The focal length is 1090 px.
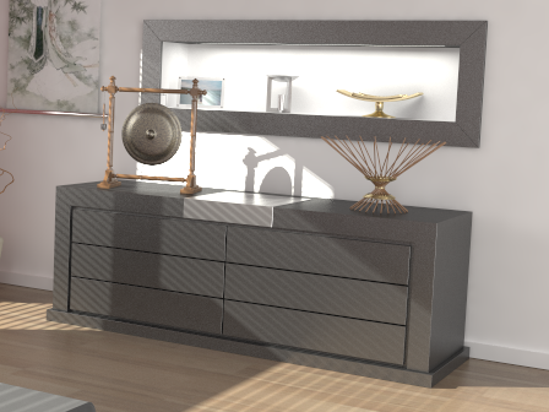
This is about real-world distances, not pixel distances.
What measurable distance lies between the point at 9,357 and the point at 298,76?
1.84 metres

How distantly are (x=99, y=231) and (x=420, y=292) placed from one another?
1419 mm

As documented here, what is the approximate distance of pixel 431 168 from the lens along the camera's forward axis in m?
4.62

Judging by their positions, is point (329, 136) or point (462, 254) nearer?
point (462, 254)

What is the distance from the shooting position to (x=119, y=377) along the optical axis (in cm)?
396

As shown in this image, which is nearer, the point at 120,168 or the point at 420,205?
the point at 420,205

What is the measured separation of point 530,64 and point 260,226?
1.23 metres

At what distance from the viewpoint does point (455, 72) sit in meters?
4.80

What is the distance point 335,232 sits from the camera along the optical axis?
4.22 m

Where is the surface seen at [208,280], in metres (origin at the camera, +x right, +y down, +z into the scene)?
(-0.27, 0.30, 4.46)

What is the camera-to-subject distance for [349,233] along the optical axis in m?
4.19

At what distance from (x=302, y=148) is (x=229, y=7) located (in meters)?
0.73

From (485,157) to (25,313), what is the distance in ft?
7.01

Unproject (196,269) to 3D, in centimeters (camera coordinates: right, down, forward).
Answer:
(-32, 26, 448)

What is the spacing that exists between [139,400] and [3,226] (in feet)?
7.17

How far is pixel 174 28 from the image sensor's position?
504 centimetres

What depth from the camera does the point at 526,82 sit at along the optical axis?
4440 mm

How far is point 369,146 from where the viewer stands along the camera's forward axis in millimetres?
4722

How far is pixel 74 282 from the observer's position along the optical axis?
4735 millimetres

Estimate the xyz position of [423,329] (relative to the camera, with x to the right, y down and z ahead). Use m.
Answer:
(0.54, 0.45, 4.11)

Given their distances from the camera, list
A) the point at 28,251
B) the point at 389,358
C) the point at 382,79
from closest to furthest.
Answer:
the point at 389,358
the point at 382,79
the point at 28,251

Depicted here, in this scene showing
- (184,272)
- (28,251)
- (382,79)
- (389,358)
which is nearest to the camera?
(389,358)

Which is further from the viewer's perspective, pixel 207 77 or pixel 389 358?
pixel 207 77
